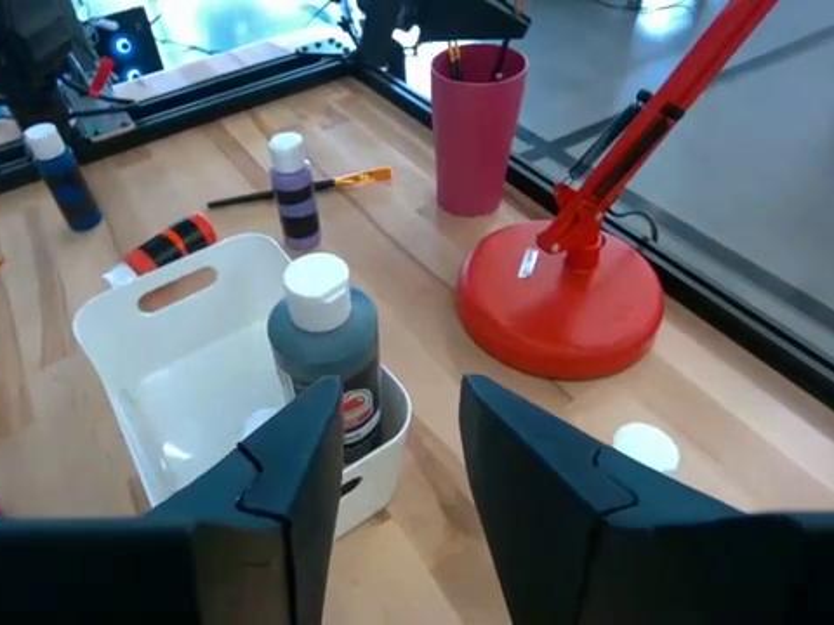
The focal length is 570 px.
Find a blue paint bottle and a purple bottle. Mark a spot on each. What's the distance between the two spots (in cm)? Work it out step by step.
Blue paint bottle: at (56, 162), depth ≈ 49.5 cm
Purple bottle: at (291, 174), depth ≈ 44.8 cm
Gap across the image ≈ 21.4 cm
Depth gap = 49.5 - 44.8 = 4.7 cm
Straight-line distance = √(gap across the image² + depth gap²) = √(21.4² + 4.7²) = 21.9 cm
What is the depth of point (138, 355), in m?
0.395
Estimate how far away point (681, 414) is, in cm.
36.0
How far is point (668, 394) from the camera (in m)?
0.370
